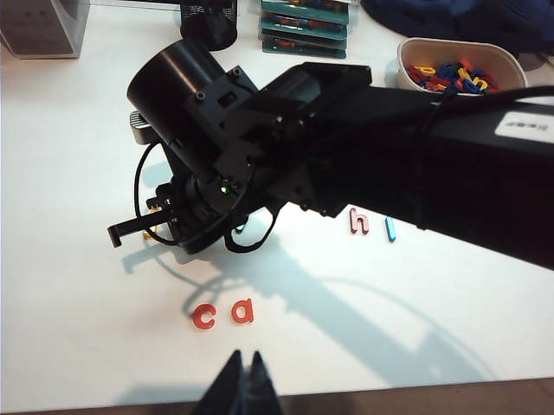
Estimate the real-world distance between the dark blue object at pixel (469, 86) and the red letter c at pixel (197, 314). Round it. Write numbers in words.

Forty-nine centimetres.

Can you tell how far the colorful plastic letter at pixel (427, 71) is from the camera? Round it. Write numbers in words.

Sixty centimetres.

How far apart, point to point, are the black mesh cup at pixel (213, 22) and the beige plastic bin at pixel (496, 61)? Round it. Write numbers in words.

Forty-two centimetres.

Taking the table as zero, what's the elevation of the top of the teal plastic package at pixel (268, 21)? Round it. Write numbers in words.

Three centimetres.

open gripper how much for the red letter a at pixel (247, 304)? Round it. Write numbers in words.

Two centimetres.

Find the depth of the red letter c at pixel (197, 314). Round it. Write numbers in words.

Thirty-nine centimetres.

